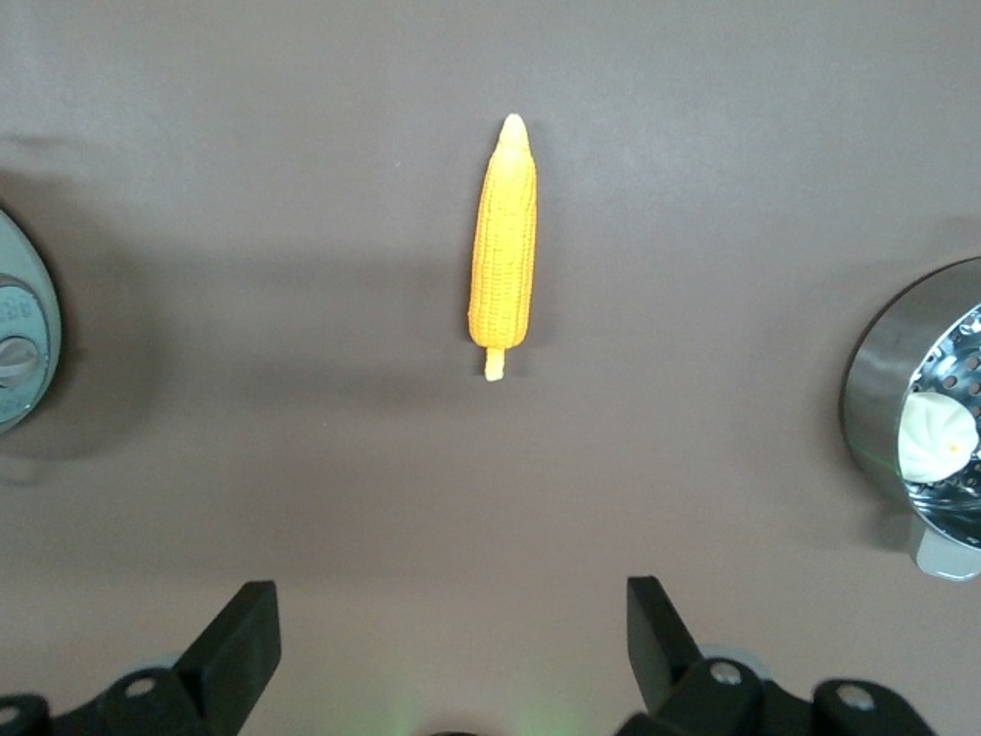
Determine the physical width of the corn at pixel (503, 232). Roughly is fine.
0.05 m

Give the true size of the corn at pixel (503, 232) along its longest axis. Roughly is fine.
0.21 m

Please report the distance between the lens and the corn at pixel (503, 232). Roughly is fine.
0.45 m

